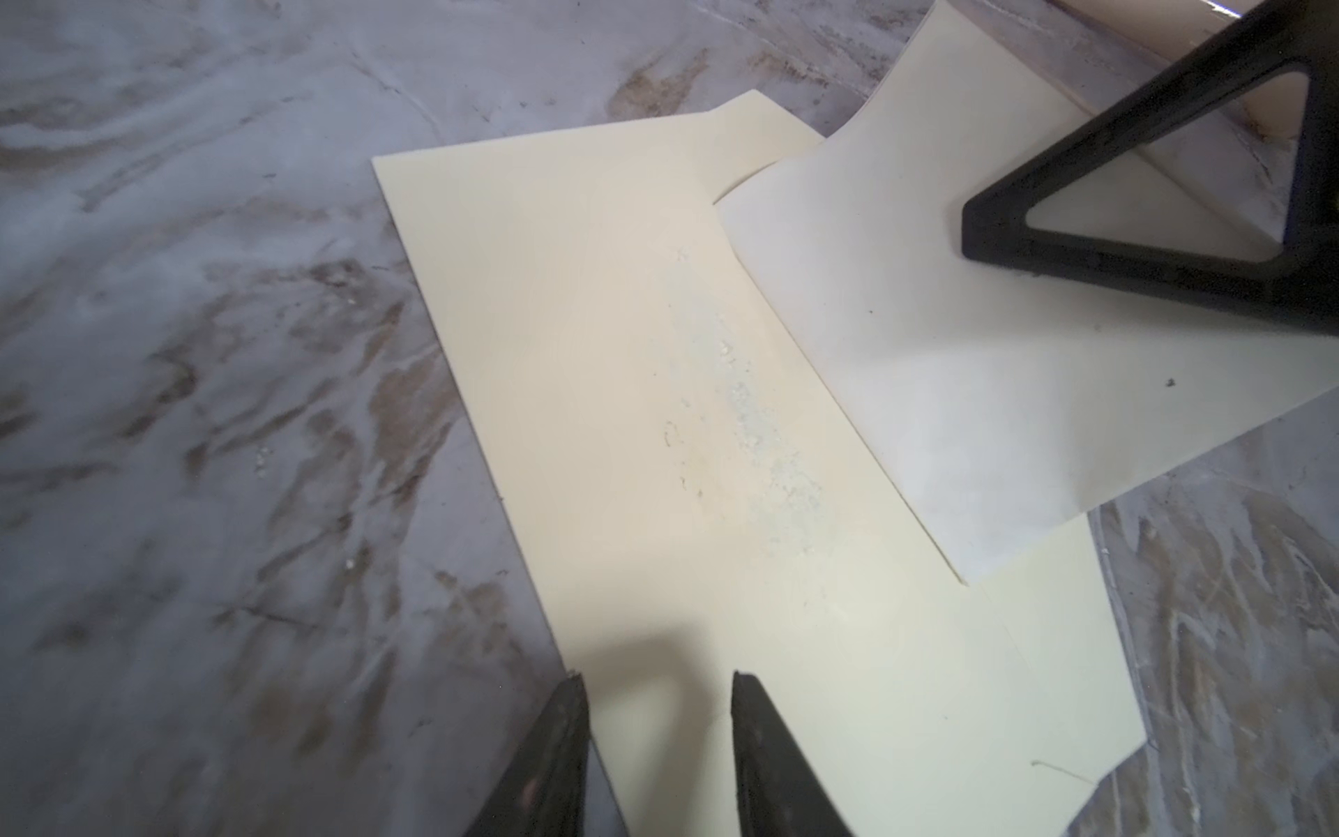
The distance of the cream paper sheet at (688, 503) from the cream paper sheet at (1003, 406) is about 9.4 centimeters.
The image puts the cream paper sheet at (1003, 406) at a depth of 13.2 centimeters.
